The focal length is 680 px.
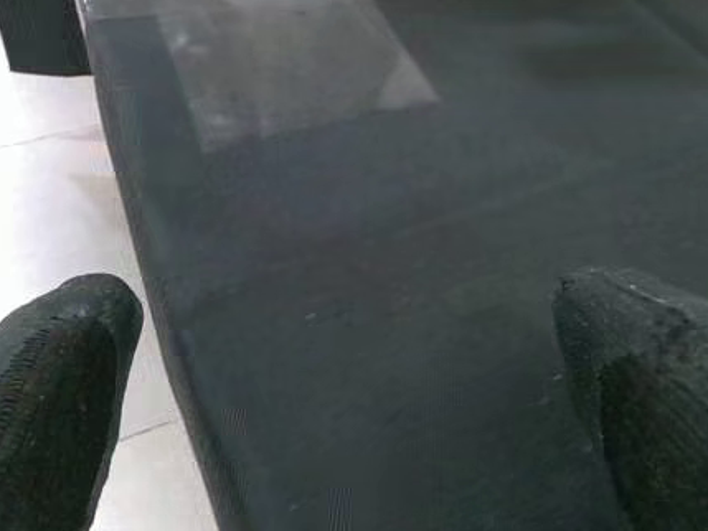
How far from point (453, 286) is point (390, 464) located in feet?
0.143

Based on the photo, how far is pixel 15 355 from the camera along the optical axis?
0.236 feet

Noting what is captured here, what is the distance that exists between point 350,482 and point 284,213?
0.210ft

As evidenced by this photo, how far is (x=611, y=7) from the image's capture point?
0.232 meters

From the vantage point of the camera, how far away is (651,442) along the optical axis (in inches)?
3.06

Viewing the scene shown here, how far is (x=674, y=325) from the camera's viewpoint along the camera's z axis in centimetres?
7.8

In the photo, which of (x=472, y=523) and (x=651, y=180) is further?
(x=651, y=180)

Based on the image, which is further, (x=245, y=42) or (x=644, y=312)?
(x=245, y=42)

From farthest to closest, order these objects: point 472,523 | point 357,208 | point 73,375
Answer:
point 357,208 > point 472,523 > point 73,375

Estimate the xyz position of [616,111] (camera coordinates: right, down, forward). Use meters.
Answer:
(0.075, -0.045, 0.195)

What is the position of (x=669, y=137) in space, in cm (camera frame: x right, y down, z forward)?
(8.8, -3.6, 19.0)

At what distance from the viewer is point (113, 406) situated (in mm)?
91

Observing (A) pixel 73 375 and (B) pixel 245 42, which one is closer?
(A) pixel 73 375

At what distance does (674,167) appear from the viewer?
0.181 metres

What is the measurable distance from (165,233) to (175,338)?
0.026m

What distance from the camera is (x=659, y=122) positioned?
194mm

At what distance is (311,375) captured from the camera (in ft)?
0.424

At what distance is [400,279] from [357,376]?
0.027 meters

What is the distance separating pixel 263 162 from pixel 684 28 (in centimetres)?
15.9

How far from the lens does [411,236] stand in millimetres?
155

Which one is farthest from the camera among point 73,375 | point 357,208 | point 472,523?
point 357,208

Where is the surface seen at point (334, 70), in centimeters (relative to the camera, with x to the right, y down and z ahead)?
(-0.6, -5.7, 19.2)

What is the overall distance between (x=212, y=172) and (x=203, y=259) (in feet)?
0.087
